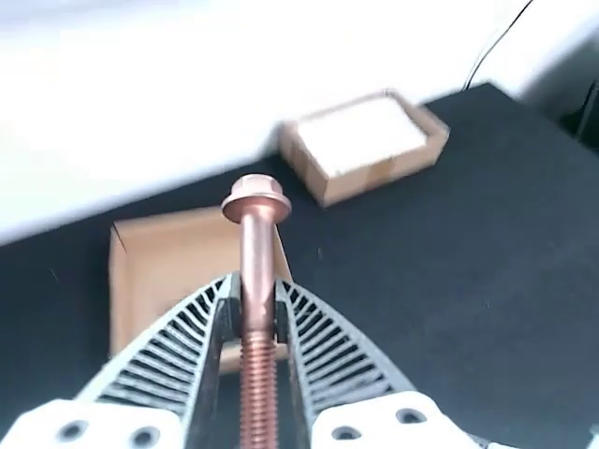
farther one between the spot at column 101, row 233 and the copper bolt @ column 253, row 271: The spot at column 101, row 233.
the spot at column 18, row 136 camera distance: 41.6 cm.
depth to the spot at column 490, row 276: 48.3 cm.
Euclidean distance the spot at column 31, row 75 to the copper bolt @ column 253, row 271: 38.4 cm.
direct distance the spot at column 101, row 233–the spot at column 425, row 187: 42.6 cm.
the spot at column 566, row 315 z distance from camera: 45.1 cm.
